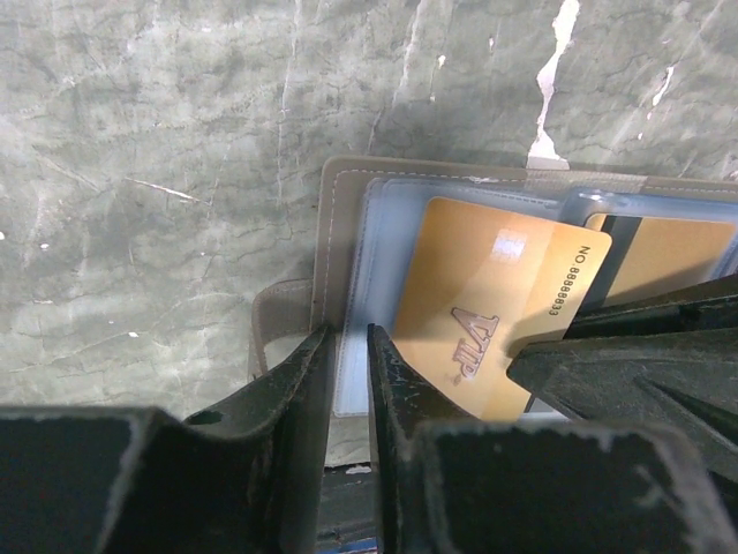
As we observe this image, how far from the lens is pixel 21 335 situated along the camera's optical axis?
0.135m

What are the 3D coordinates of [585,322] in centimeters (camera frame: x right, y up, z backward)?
(7.0, -1.4, -14.5)

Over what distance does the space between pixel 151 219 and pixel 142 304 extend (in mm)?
29

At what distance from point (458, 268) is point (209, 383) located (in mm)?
95

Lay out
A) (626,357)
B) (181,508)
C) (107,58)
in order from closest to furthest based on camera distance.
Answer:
(181,508)
(107,58)
(626,357)

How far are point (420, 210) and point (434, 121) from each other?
24 millimetres

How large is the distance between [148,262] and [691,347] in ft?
0.486

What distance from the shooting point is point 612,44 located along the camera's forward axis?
4.72 inches

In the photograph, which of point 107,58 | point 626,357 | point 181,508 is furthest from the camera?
point 626,357

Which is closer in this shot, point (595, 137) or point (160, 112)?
point (160, 112)

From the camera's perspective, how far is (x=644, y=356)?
0.119 metres

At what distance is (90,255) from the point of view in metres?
0.126

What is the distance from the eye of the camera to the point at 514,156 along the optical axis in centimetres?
13.2

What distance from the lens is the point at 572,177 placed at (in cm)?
13.8

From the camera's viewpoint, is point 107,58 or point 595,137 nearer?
point 107,58

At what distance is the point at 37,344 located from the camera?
0.138 m

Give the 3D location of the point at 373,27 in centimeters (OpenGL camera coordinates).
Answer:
(0.1, 6.1, -10.8)

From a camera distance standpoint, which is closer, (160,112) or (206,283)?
(160,112)

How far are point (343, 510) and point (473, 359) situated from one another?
11.2 centimetres

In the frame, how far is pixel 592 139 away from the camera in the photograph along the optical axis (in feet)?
0.438

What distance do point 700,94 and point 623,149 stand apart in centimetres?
2.5

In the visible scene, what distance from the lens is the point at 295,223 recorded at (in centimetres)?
13.2

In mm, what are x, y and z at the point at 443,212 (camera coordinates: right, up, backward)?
(22, 19, -129)
